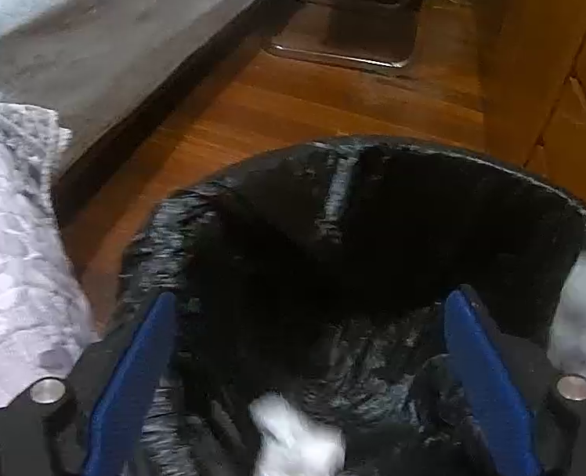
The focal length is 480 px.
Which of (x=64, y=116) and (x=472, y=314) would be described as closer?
(x=472, y=314)

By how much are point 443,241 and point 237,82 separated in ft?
3.425

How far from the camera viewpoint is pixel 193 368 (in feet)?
0.702

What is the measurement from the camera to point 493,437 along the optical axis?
0.282 ft

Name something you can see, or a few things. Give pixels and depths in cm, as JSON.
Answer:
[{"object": "black liner", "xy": [200, 214], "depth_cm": 25.0}, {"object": "white crumpled wad", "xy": [294, 457], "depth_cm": 28.8}]

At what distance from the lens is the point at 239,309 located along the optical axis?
0.906ft

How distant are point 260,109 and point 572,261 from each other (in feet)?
3.307

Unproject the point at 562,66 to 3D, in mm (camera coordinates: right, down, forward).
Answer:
(492, -296, 729)

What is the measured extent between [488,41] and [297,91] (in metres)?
0.736

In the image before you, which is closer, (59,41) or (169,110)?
(59,41)

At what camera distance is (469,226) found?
351 mm

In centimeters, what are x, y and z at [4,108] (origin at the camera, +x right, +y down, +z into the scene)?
(-26.3, -10.7, 36.6)

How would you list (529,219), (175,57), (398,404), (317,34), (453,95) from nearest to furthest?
(529,219) < (398,404) < (175,57) < (453,95) < (317,34)

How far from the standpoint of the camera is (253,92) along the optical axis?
1.251 m

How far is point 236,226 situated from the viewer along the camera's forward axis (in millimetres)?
264

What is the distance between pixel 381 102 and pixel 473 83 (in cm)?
39.3

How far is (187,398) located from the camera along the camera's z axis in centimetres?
19.5

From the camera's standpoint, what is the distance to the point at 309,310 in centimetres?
33.3
